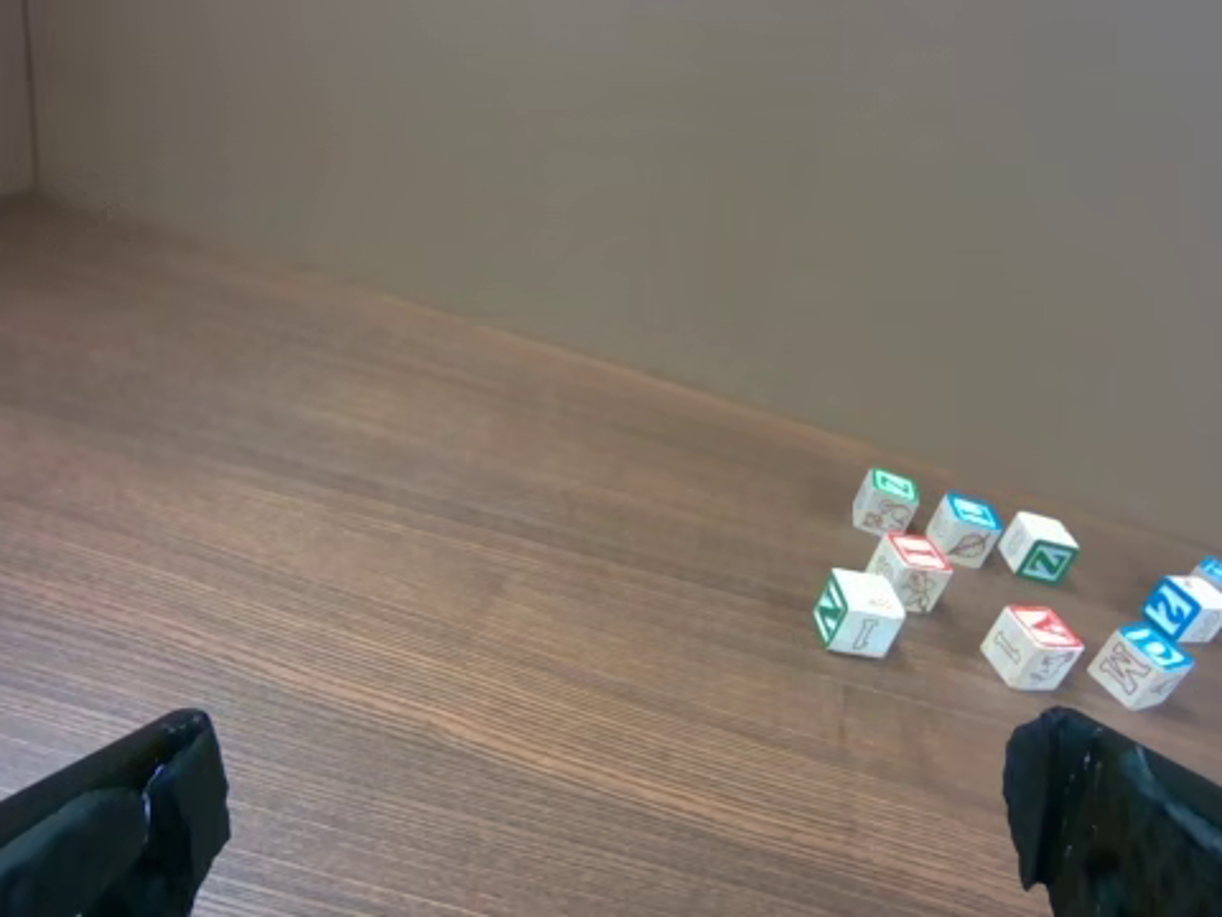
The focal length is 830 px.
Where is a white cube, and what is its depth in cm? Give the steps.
Position in the image: (1032, 648)
Edge pixels: (1002, 675), (1058, 619)
Apparent size = √((1058 - 1002)² + (675 - 619)²) = 79 px
Physical size ≈ 4.0 cm
Depth = focal length · physical size / apparent size = 830 · 4.0 / 79 = 42.0 cm
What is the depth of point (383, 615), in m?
0.340
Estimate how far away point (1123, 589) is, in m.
0.534
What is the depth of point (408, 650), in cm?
32.7
